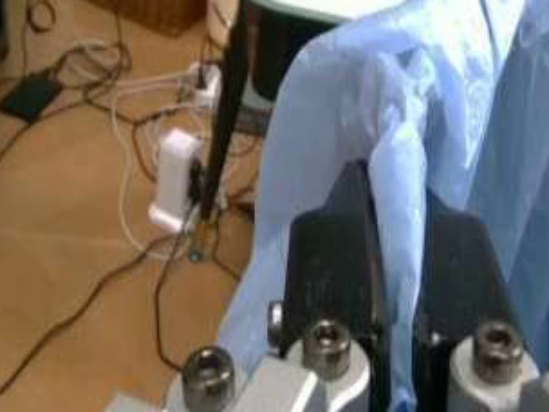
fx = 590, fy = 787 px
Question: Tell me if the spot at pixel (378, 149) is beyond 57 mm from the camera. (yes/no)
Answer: yes

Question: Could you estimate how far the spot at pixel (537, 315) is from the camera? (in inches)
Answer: It's roughly 7.4 in from the lens.

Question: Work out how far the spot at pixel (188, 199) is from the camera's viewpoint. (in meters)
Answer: It's 1.328 m away.

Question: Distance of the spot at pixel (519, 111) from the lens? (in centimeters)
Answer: The depth is 15.8 cm.

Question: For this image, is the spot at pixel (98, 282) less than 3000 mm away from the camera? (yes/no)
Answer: yes

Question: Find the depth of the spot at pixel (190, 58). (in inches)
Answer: About 74.4 in.

